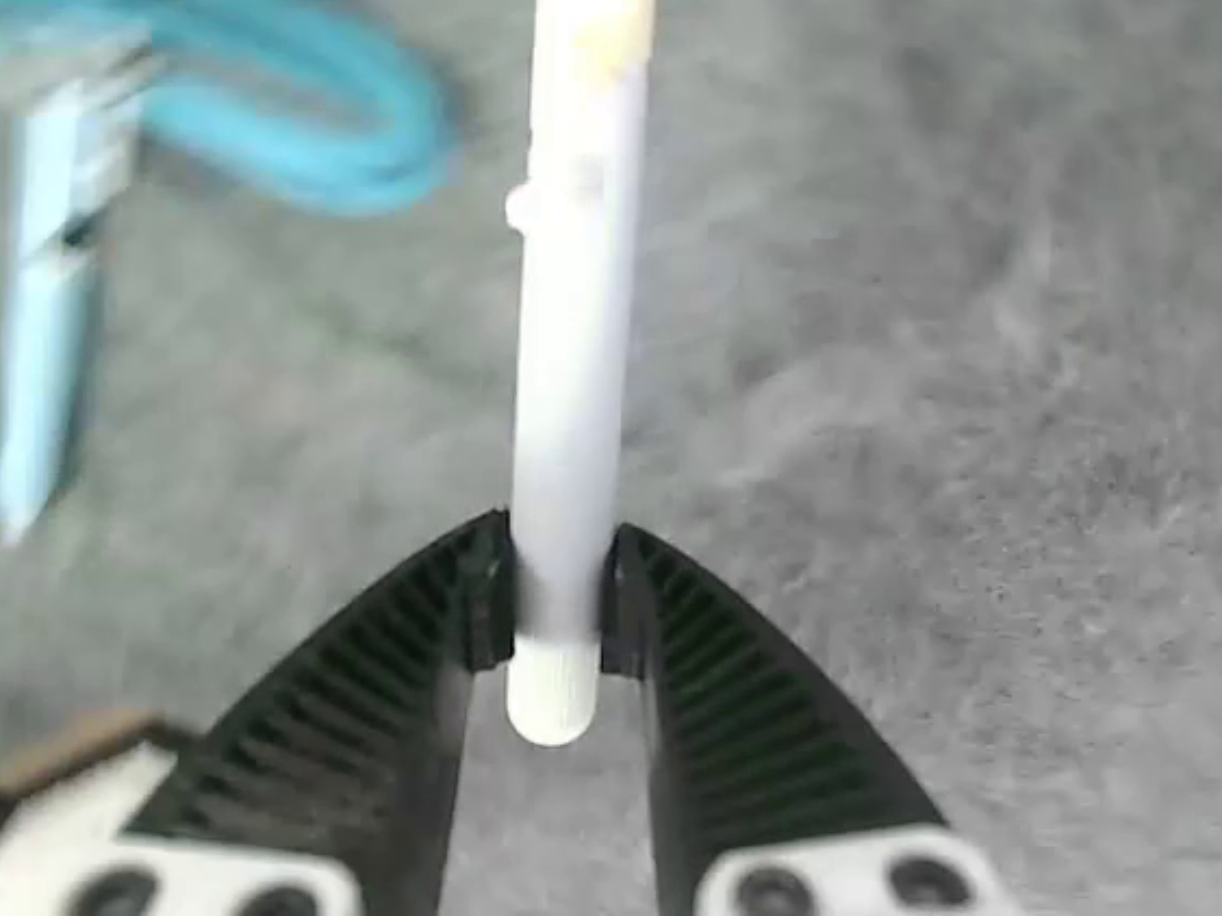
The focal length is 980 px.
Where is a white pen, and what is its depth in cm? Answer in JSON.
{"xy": [584, 265], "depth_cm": 11.3}
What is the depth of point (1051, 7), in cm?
16.6
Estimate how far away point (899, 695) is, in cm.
24.2
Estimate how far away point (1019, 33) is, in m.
0.17
